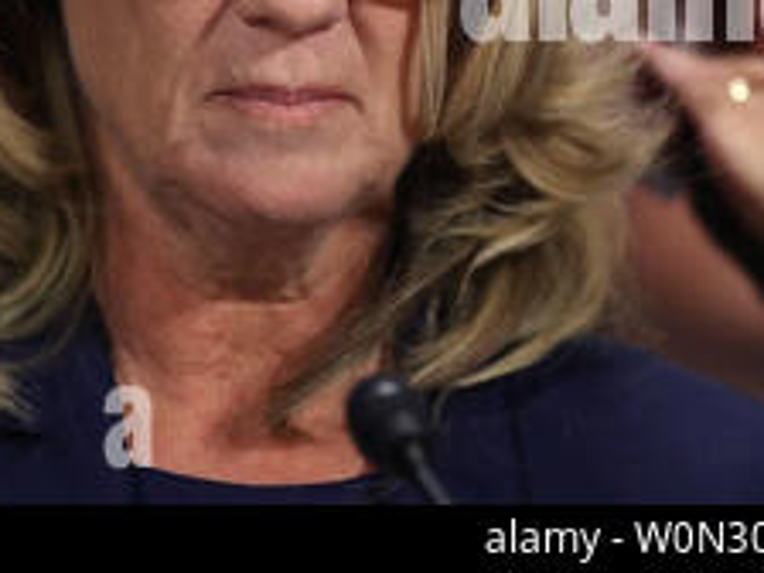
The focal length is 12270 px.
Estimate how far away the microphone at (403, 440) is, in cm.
341.0
